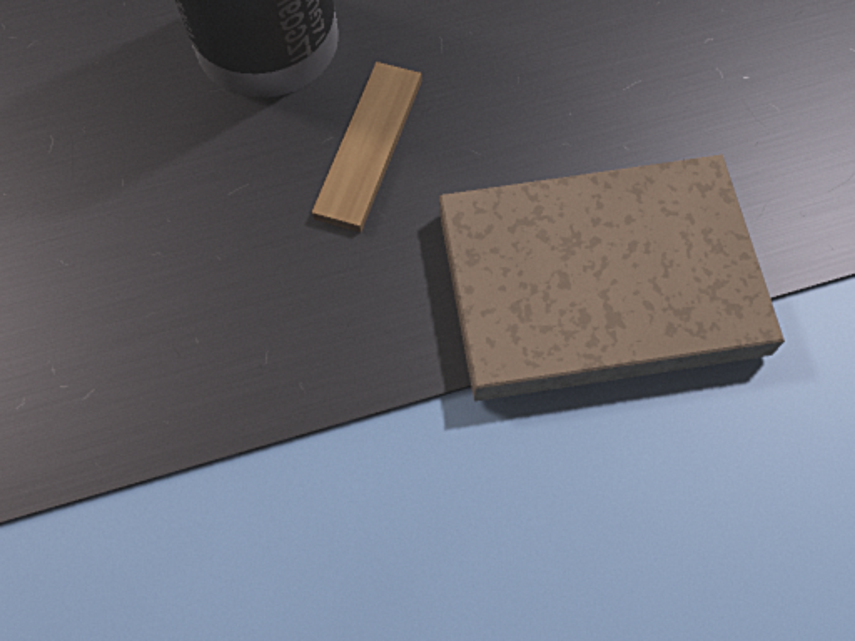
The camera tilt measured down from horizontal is 67 deg.
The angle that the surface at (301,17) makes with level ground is 90 deg.
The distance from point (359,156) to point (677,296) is 0.13 m.
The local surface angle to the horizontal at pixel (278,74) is 89 deg.
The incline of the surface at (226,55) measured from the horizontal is 90 deg.
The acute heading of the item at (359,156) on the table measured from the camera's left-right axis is 72 deg.
